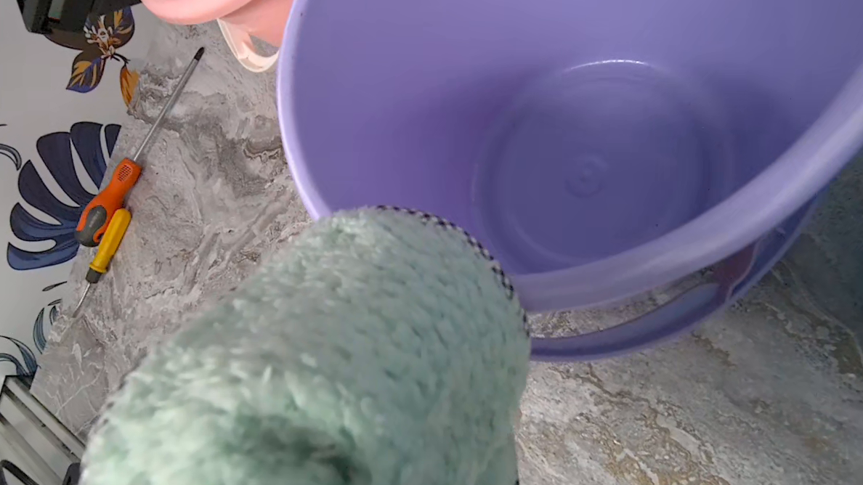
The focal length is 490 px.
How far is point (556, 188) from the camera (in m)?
0.265
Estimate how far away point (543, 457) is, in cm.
29.1
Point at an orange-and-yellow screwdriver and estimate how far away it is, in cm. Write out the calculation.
Position in the image: (106, 202)
Opposite edges: (81, 243), (200, 48)
Apparent size = √((200 - 81)² + (243 - 48)²) = 228 px
Physical size ≈ 25.7 cm
Distance from the camera = focal length × physical size / apparent size = 490 × 25.7 / 228 = 55.2 cm
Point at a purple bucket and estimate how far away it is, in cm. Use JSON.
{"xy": [610, 33], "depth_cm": 25.2}
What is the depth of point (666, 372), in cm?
26.9
